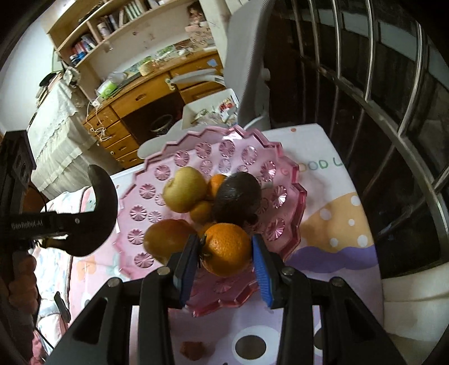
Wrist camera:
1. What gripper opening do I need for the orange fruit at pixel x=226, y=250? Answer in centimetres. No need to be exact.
3cm
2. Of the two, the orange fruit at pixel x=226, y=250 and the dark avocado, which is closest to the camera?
the orange fruit
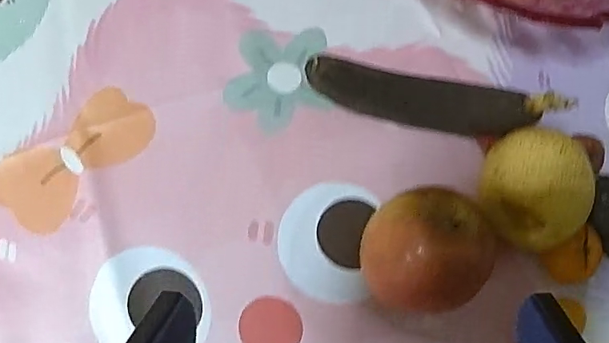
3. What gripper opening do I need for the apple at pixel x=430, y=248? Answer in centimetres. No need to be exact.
7cm
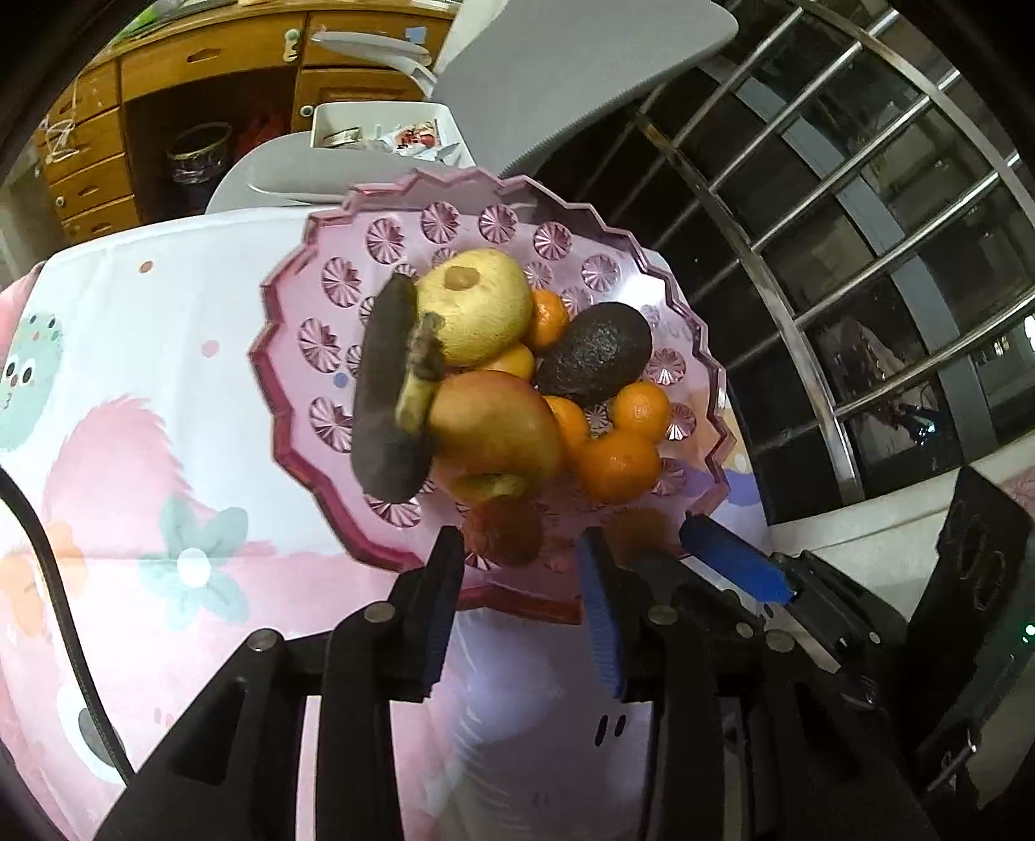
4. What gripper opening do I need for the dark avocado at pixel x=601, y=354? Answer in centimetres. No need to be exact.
5cm
